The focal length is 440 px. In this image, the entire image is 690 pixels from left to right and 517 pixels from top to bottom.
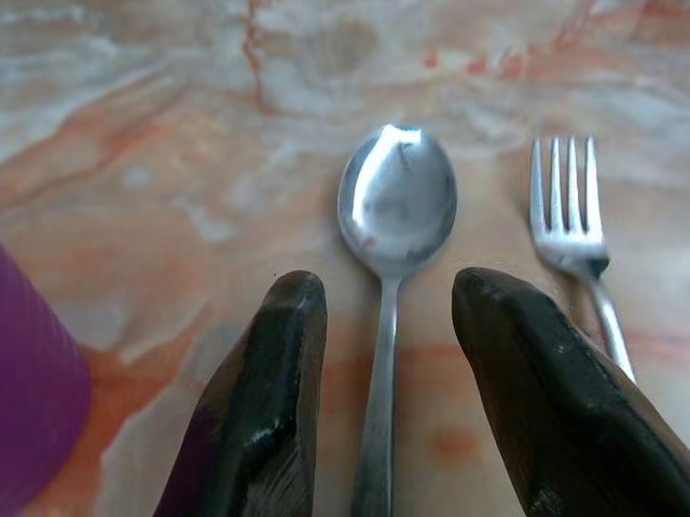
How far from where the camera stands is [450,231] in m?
0.14

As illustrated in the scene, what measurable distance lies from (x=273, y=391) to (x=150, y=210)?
128 mm

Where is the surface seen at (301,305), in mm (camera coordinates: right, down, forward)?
(-8, 10, 81)

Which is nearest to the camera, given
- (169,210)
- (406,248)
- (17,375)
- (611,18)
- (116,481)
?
(17,375)

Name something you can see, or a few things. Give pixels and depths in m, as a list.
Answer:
- silver metal spoon [391, 270]: 0.137 m

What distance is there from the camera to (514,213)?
157 millimetres

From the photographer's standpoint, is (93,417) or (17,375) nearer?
(17,375)

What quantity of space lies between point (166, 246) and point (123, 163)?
0.189 feet

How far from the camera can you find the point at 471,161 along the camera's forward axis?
0.579 ft

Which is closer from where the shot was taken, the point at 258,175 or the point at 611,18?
the point at 258,175

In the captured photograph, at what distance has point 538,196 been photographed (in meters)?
0.16

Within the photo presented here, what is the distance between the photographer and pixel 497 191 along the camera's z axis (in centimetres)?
16.4

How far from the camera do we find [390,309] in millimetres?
130

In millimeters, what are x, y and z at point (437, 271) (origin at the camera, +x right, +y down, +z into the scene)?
(31, 6, 142)

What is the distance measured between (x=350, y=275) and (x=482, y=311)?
0.06m

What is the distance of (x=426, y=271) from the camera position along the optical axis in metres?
0.14

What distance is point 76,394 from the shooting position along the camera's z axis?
109 millimetres

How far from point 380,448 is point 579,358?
0.06m
